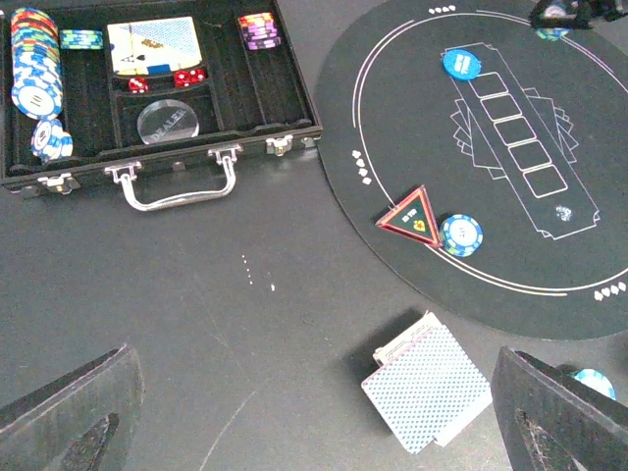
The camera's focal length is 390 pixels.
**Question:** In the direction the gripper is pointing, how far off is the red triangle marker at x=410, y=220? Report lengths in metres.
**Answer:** 0.293 metres

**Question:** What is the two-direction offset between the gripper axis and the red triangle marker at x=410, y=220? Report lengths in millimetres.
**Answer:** 93 millimetres to the right, 83 millimetres down

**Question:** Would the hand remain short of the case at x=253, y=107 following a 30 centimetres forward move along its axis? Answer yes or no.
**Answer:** Yes

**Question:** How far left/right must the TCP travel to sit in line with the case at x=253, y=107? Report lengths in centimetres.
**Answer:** 7.3 centimetres to the left

